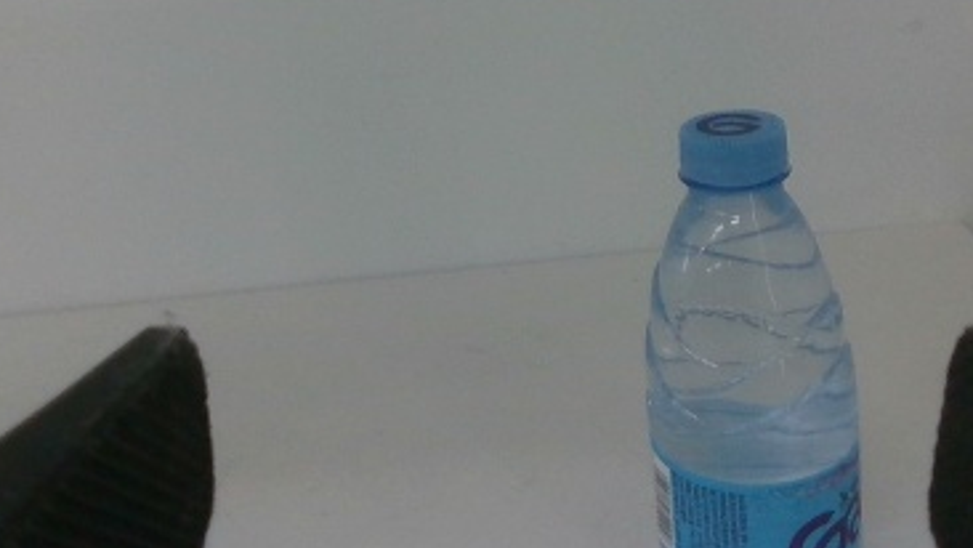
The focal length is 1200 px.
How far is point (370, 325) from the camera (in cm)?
62.2
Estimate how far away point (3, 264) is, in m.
0.679
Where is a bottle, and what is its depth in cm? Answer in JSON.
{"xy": [751, 355], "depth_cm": 35.2}
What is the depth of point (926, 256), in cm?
63.3
